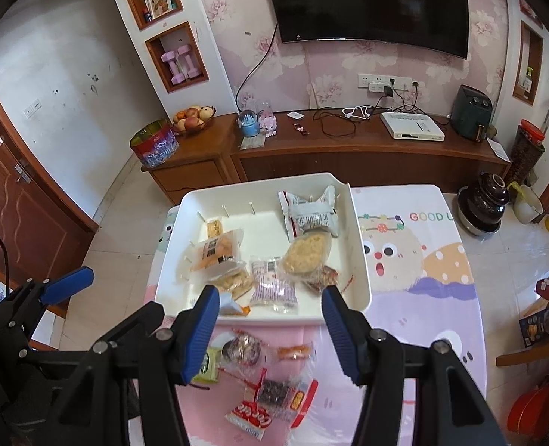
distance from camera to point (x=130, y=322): 9.5 cm
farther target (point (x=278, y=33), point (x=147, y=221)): point (x=147, y=221)
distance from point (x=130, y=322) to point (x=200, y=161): 103.2 cm
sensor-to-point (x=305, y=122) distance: 118.6 cm
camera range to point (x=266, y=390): 25.5 cm
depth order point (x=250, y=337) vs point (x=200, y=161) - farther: point (x=200, y=161)
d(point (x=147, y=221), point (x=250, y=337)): 152.2 cm
